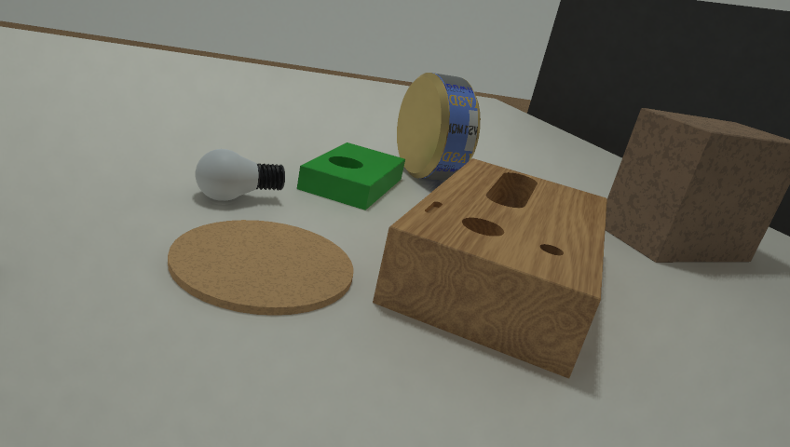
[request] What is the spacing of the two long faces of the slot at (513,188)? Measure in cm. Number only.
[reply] 2.4
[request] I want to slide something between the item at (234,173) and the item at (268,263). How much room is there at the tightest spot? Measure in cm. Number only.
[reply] 2.5
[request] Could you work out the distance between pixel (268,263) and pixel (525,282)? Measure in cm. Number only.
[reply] 12.4
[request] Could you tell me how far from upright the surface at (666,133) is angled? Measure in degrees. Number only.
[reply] 0
